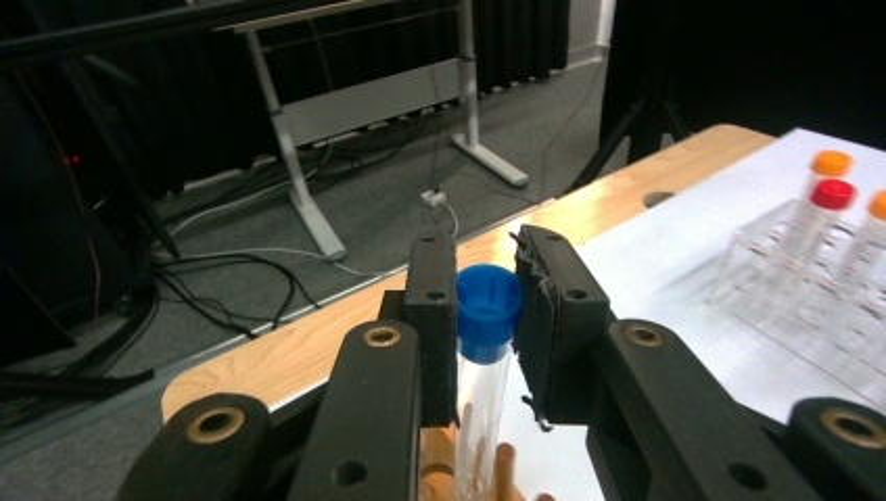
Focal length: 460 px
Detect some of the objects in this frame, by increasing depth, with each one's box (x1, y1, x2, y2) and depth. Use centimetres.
clear test tube rack: [708, 200, 886, 407]; 30.5 cm
white paper sheet: [499, 129, 886, 501]; 42.1 cm
black curtain: [600, 0, 886, 148]; 108.9 cm
black tripod: [570, 0, 690, 190]; 150.8 cm
white metal table frame: [230, 0, 529, 261]; 159.7 cm
black curtain: [259, 0, 458, 102]; 178.4 cm
black curtain: [474, 0, 570, 94]; 232.4 cm

